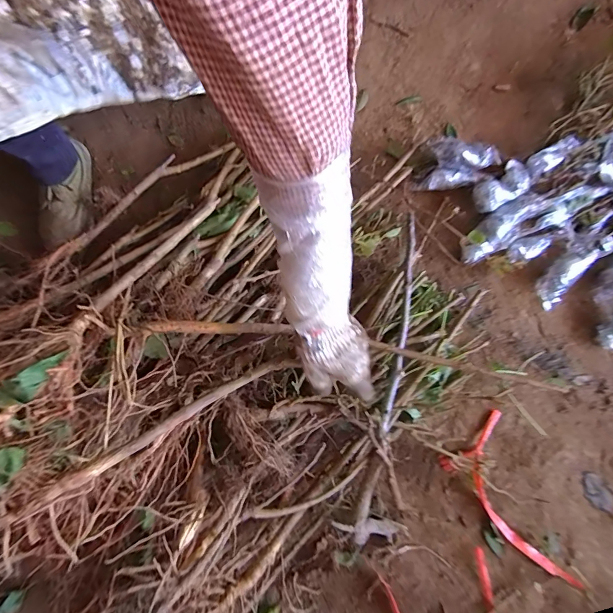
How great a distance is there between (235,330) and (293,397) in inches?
4.99

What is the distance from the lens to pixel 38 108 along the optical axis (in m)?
0.53

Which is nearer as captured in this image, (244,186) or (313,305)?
(313,305)

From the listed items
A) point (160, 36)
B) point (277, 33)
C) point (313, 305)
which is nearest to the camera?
point (277, 33)

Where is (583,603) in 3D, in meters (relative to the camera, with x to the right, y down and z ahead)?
(0.409, 0.438, 0.578)

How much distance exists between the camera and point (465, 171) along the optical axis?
27.60 inches

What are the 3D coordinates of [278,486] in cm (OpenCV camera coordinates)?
(-3.9, 25.7, 56.1)

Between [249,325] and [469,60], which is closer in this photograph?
[249,325]

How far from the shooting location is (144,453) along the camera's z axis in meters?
0.51

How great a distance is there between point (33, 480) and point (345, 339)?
382 millimetres

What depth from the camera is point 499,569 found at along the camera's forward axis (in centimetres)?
60.0

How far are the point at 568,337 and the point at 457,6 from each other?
2.344 ft

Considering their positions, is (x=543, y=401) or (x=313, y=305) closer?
(x=313, y=305)

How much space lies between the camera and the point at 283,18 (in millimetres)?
179

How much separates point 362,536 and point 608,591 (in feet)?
1.36

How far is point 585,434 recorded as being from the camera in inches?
25.48

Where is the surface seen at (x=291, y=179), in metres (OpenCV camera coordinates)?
(-0.010, -0.085, 0.262)

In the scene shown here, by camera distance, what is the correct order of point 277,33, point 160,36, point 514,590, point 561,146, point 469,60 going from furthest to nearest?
point 469,60 → point 561,146 → point 514,590 → point 160,36 → point 277,33

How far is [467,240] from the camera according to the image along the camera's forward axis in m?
0.66

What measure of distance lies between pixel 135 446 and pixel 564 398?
66.3 cm

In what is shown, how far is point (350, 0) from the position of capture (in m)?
0.19

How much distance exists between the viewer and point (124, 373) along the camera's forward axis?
47.8cm

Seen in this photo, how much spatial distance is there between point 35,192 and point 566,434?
3.379ft
